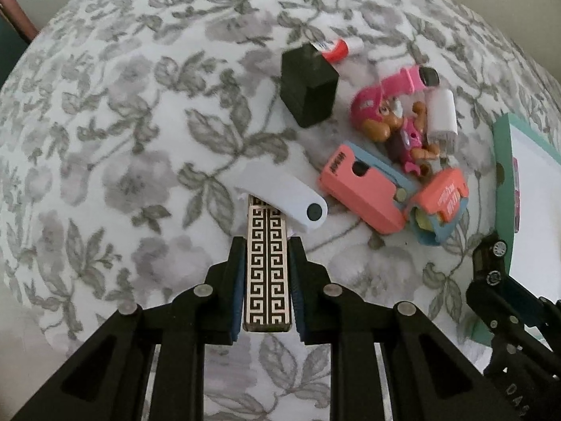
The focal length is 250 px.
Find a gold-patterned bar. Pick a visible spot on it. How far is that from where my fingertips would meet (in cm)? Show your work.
Where the fingertips would meet: at (263, 246), depth: about 13.1 cm
Gold-patterned bar: at (268, 312), depth: about 8.3 cm
Forward = object depth - fingertip depth = 8.3 - 13.1 = -4.8 cm
Right of the fingertips: about 0.2 cm
Down from the fingertips: about 1.4 cm
Distance = sqrt(forward^2 + right^2 + down^2) = sqrt((-4.8)^2 + 0.2^2 + 1.4^2) = 5.0 cm
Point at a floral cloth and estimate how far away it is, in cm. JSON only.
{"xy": [115, 140], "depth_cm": 20.5}
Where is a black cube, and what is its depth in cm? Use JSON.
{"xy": [308, 79], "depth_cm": 14.9}
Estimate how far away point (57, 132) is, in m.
0.218
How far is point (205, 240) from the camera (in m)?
0.175
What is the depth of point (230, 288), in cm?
8.0
